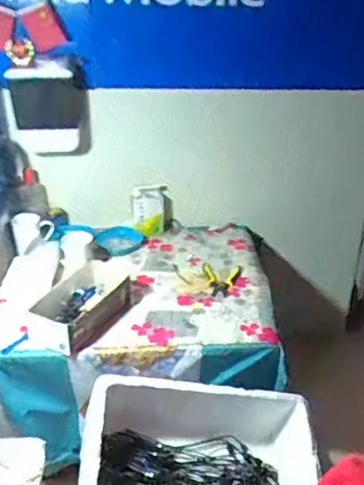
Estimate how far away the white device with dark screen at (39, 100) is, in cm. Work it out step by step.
Endpoints: (44, 58), (44, 154)
Real size ≈ 25.2 cm
Size in pixels = 154 − 58 = 96 px
Focal length ≈ 540 px
Depth = focal length × real size / size in pixels = 540 × 25.2 / 96 = 141.8 cm
